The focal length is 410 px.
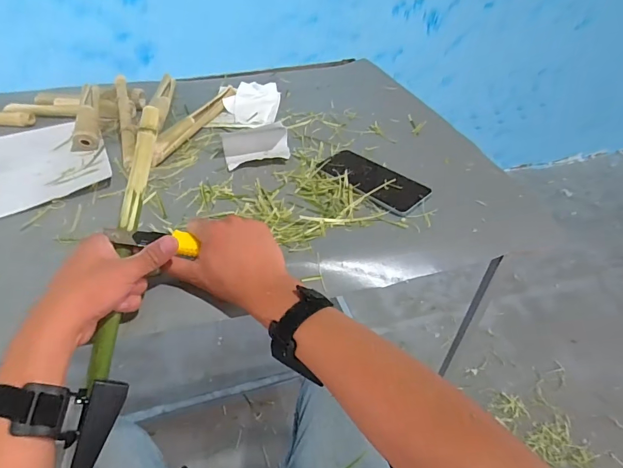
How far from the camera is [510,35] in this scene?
1755mm

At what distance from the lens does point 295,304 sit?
1.276 feet

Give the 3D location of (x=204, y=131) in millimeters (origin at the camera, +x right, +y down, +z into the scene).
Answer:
(-187, -178, 711)

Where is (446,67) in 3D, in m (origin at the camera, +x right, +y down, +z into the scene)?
(0.574, -0.708, 1.782)

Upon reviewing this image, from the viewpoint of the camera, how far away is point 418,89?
5.943 ft

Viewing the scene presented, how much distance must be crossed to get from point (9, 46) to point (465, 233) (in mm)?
1373

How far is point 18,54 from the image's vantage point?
119.2 centimetres

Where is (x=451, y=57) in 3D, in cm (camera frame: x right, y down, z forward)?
(58.2, -73.4, 174.5)

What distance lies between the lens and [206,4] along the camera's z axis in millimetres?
1261

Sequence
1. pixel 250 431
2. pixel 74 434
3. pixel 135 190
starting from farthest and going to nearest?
pixel 250 431, pixel 135 190, pixel 74 434

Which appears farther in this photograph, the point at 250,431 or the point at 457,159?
the point at 250,431

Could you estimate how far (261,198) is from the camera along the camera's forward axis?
568 millimetres

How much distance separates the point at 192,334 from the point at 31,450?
3.480 ft

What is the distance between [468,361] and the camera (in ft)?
4.804

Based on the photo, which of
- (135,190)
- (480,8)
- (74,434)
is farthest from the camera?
(480,8)

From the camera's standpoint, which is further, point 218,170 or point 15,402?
point 218,170

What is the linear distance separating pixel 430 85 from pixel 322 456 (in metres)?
1.645

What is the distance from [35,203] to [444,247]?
54.2cm

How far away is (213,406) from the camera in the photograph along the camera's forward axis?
119.9cm

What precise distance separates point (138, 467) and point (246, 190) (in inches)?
17.06

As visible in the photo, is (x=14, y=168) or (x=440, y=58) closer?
(x=14, y=168)

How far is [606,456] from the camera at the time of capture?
4.173 feet

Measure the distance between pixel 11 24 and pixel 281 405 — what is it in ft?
4.426
